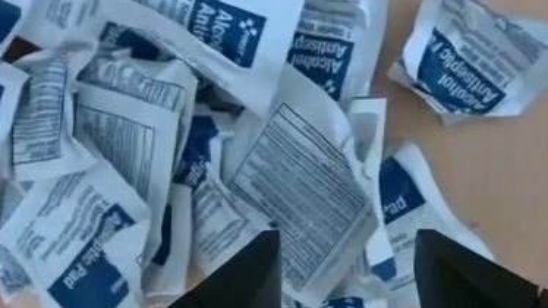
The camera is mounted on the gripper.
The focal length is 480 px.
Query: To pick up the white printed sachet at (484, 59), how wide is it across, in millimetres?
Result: Around 40 mm
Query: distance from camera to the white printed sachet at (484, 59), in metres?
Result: Around 0.135 m
